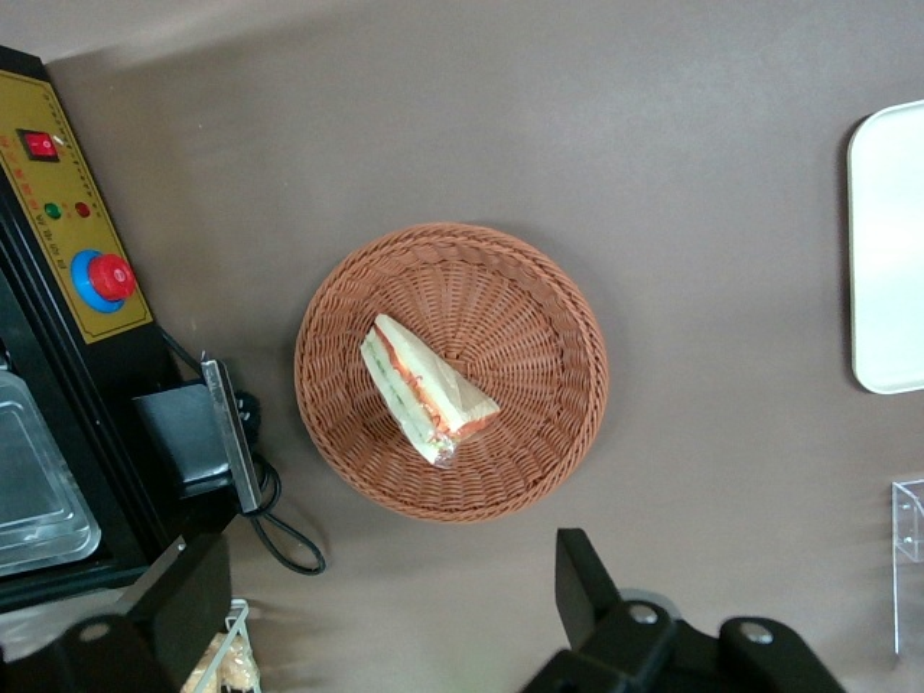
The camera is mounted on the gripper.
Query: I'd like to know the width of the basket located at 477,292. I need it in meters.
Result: 0.292
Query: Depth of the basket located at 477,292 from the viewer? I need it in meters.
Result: 0.538
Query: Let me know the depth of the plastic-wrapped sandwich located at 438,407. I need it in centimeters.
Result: 46.6
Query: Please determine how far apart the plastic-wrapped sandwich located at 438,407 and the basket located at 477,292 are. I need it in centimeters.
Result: 13.0
